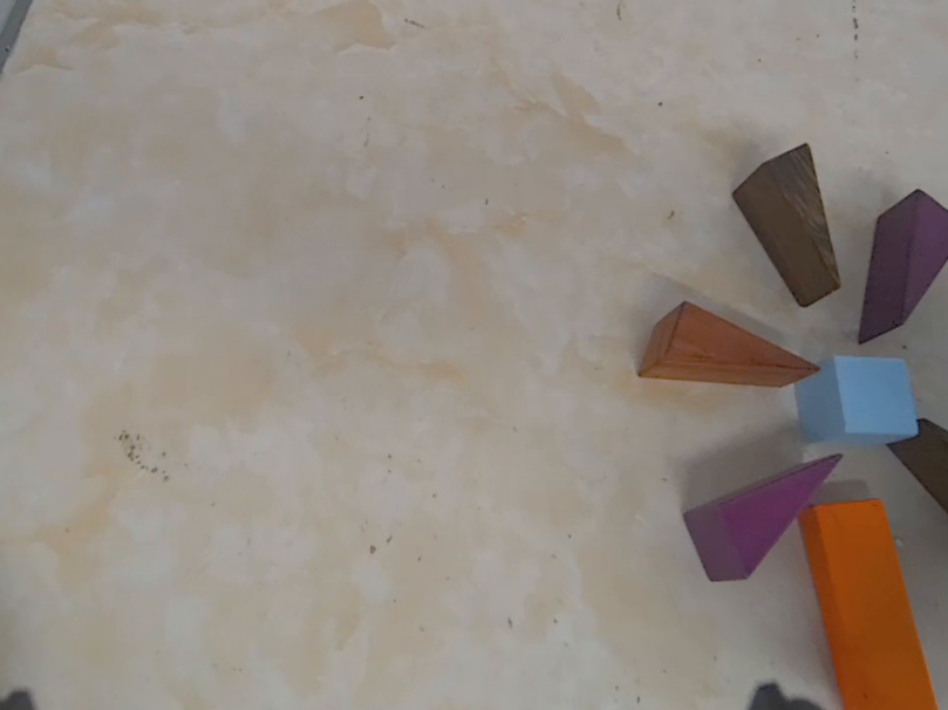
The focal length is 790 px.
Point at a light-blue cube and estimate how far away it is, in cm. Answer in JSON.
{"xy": [852, 400], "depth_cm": 31.0}
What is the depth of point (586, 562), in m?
0.31
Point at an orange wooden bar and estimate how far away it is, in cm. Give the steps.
Position in the image: (884, 678)
Endpoints: (830, 645), (914, 623)
Size in pixels = √((914 − 830)² + (645 − 623)²) = 87 px
True size ≈ 3.2 cm
Depth = focal length × true size ÷ size in pixels = 790 × 3.2 ÷ 87 = 29.1 cm
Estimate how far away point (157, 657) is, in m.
0.29
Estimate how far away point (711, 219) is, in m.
0.36
